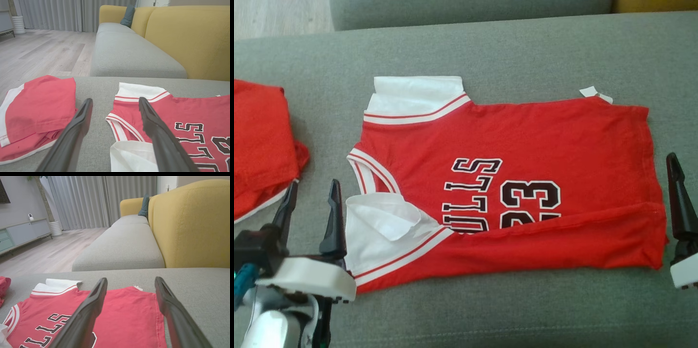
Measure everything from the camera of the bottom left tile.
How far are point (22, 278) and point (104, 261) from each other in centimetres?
39.0

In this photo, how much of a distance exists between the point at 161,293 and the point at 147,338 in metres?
0.190

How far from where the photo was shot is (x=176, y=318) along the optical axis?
62 millimetres

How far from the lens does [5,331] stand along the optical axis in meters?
0.276

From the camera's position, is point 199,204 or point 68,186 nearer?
point 199,204

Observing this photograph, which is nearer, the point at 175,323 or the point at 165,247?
the point at 175,323

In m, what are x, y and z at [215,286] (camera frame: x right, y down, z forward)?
(0.305, 0.073, 0.316)

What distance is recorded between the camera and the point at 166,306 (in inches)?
2.92

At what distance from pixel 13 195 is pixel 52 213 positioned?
0.970 metres

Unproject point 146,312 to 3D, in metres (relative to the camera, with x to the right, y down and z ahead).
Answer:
(0.074, 0.122, 0.266)

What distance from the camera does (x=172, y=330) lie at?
0.063 m

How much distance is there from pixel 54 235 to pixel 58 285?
11.375ft

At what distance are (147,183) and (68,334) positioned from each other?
395.8 cm

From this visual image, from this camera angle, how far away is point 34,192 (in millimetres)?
3184

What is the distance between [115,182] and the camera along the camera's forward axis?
339.7 cm

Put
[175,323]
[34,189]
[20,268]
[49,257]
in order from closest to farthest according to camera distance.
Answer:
[175,323], [20,268], [49,257], [34,189]

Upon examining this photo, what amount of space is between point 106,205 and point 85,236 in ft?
4.263

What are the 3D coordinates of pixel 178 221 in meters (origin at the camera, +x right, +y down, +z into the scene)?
(0.275, -0.179, 0.496)

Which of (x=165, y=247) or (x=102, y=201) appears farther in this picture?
(x=102, y=201)

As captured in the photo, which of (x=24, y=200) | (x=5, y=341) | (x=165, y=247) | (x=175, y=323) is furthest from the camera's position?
(x=24, y=200)

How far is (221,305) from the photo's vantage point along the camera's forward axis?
25.3 cm

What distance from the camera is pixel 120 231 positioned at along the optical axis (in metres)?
1.228

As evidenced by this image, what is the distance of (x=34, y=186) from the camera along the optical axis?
3203 millimetres
